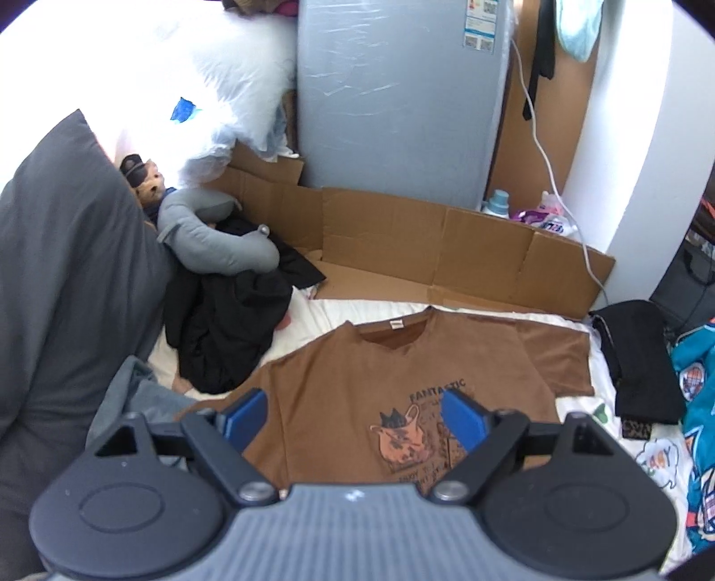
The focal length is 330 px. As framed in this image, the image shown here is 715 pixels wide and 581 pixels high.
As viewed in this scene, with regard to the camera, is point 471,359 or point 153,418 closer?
point 153,418

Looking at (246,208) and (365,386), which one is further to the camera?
(246,208)

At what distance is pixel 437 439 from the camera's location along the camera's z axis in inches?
19.95

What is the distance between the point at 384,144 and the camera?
64.8 centimetres

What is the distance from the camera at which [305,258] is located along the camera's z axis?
0.81m

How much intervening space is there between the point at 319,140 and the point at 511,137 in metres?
0.53

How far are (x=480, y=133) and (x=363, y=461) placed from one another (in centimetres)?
67.7

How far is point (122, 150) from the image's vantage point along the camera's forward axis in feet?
1.63

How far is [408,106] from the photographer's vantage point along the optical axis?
58.0cm

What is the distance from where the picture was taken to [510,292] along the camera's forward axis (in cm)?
76.6

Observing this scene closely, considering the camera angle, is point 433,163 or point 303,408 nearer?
point 303,408

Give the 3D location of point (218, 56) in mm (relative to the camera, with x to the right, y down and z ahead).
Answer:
(-281, -528, 474)

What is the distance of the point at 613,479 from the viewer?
49mm

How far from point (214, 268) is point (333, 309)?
26.5cm

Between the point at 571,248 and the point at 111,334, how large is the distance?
958mm

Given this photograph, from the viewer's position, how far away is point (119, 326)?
1.566ft

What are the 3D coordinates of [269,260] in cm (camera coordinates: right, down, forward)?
(-18.0, -11.2, 65.8)

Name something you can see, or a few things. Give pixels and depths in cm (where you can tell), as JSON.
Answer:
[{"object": "dark grey cushion", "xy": [67, 277]}, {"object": "grey appliance", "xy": [398, 98], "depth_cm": 57.2}, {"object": "grey neck pillow", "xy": [210, 241], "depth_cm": 56.5}, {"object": "brown T-shirt", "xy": [402, 384], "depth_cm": 58.5}, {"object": "teal garment", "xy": [697, 402]}]
